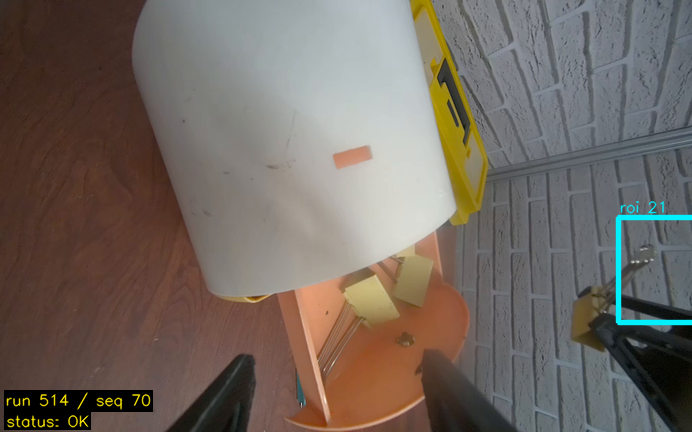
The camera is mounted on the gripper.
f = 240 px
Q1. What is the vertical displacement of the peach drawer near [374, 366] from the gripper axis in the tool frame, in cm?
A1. down 10.0

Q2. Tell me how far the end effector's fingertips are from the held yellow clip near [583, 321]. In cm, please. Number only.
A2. 24.7

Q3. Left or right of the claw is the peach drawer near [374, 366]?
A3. right

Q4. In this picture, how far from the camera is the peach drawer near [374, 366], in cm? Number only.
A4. 19.6

